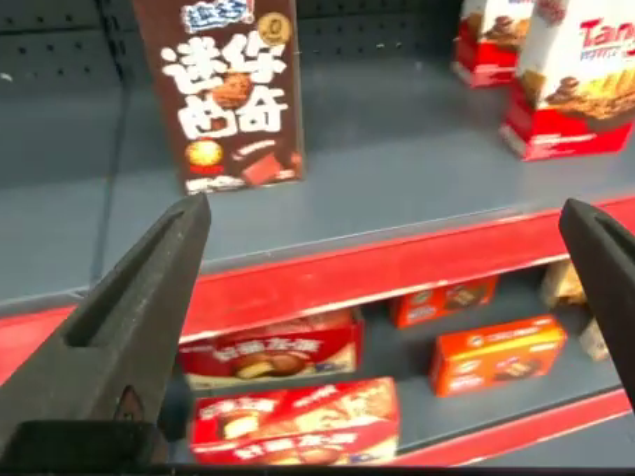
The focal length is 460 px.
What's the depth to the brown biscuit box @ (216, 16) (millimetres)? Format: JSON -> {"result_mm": 264}
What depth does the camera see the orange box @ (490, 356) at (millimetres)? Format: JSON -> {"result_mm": 613}
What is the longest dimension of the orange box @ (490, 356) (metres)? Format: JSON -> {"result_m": 0.186}
